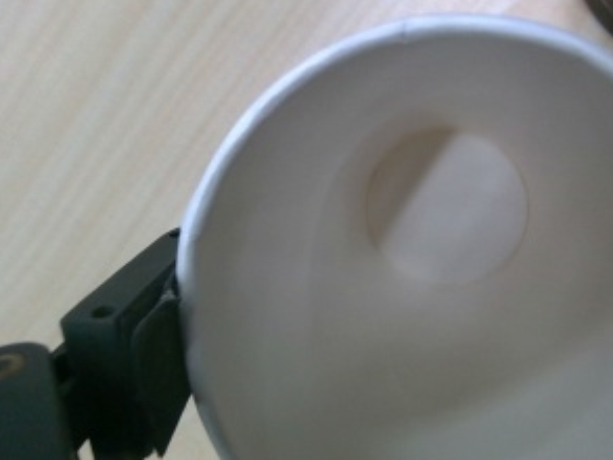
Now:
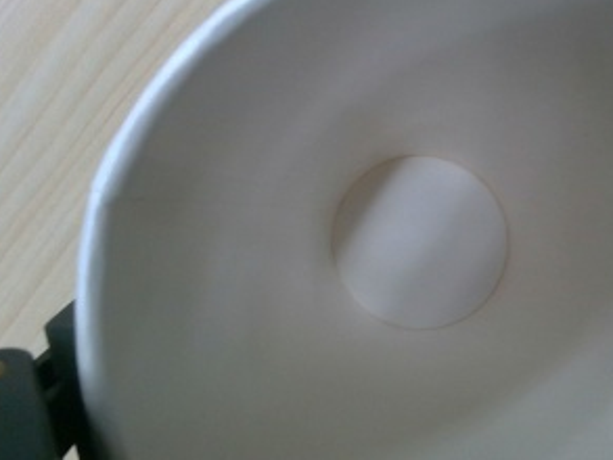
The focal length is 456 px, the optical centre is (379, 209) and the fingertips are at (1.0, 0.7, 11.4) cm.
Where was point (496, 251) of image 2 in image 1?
[518, 222]
